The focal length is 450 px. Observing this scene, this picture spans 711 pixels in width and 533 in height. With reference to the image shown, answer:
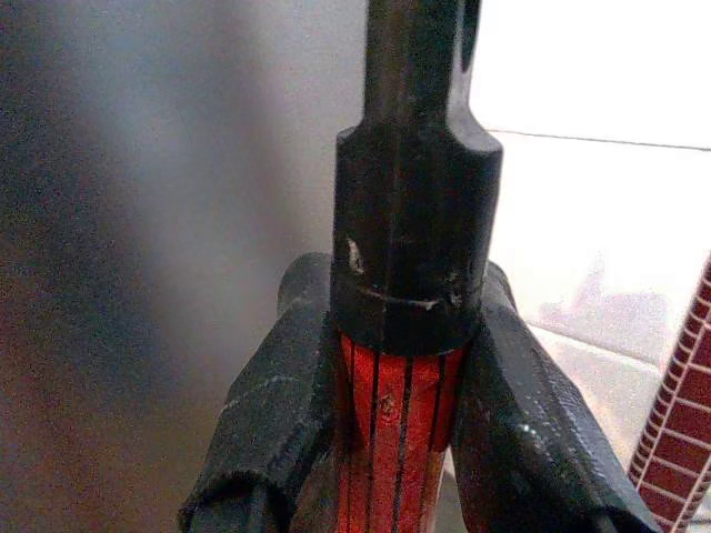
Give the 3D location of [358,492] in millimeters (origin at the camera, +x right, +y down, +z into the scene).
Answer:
(1, 42, 84)

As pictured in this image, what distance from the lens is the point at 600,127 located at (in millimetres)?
391

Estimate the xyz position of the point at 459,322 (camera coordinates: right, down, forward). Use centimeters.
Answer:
(1.5, 0.8, 6.4)

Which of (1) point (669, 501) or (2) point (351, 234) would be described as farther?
(1) point (669, 501)

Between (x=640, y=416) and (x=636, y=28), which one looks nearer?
(x=636, y=28)

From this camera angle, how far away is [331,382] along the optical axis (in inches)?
2.54

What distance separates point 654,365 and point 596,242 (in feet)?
0.483

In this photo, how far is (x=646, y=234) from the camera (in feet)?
1.346

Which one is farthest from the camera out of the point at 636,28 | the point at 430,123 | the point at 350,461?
the point at 636,28

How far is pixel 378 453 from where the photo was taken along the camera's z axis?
0.255 ft

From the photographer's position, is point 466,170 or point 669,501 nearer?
point 466,170

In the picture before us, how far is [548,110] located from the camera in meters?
0.411

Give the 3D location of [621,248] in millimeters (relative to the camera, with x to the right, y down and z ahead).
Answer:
(260, -21, 430)

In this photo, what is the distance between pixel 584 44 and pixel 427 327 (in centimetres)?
40.7

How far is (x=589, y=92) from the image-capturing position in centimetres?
38.3

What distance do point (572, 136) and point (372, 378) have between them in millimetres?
417

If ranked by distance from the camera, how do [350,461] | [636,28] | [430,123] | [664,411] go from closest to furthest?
[430,123] → [350,461] → [636,28] → [664,411]

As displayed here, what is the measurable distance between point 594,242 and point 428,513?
0.430 m

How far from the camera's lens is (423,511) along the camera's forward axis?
0.084 m

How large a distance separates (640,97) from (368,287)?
407mm

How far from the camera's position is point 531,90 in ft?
1.351

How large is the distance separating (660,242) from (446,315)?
0.437m

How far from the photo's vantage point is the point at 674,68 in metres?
0.340
